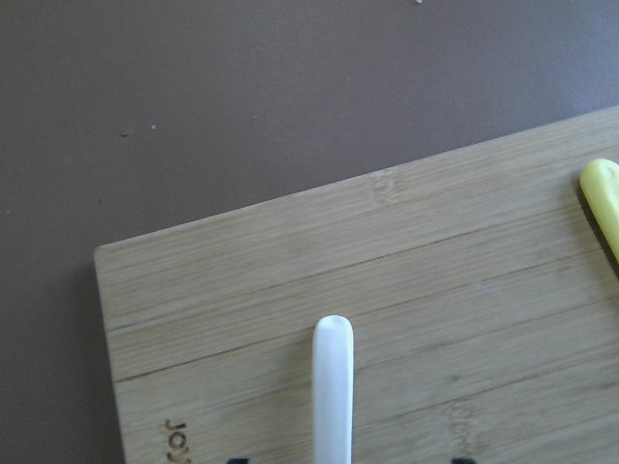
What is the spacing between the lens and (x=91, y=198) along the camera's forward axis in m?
0.237

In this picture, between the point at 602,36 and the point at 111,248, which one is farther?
the point at 602,36

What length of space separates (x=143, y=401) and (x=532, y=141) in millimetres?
218

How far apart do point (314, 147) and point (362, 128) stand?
1.10 inches

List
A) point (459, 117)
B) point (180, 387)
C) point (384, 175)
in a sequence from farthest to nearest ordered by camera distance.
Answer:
point (459, 117), point (384, 175), point (180, 387)

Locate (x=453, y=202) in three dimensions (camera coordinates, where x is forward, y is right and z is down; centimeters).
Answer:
(21.3, 6.8, -1.3)

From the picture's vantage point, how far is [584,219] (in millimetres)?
208

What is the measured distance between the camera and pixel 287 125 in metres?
0.244

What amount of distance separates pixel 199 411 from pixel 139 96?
17.1 centimetres

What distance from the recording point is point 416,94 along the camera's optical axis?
0.245 m

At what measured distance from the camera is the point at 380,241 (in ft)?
0.688

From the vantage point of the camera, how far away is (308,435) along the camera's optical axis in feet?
0.626

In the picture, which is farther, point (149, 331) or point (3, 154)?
point (3, 154)

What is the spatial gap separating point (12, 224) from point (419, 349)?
21.6cm

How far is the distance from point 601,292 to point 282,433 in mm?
154

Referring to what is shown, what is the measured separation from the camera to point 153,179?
23.9 centimetres

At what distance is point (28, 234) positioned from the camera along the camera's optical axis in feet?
0.767

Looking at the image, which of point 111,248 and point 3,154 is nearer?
point 111,248

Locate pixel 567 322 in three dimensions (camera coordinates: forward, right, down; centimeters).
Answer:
(19.8, 11.4, 4.1)

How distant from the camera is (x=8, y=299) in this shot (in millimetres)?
225

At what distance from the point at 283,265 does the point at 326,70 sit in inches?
4.60

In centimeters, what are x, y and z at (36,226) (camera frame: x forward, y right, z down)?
(23.5, -14.4, -0.2)

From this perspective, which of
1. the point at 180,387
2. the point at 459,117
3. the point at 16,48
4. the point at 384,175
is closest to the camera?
the point at 180,387
